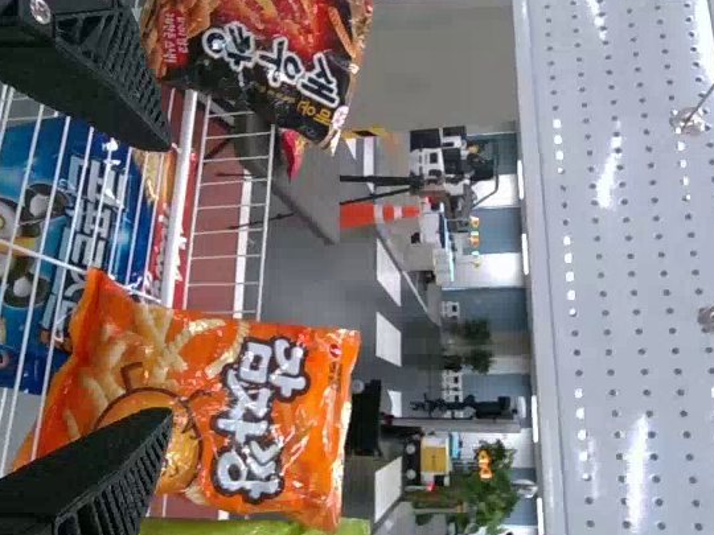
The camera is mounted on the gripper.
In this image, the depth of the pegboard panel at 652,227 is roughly 42.2 cm.
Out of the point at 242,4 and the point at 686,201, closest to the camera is the point at 686,201.
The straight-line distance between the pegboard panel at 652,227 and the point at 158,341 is 40.4 cm.
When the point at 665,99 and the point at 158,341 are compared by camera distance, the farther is the point at 665,99.
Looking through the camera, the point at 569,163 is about 45.4 cm away.
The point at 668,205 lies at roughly 42.5 cm from the camera.
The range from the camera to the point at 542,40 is 49.3 cm.
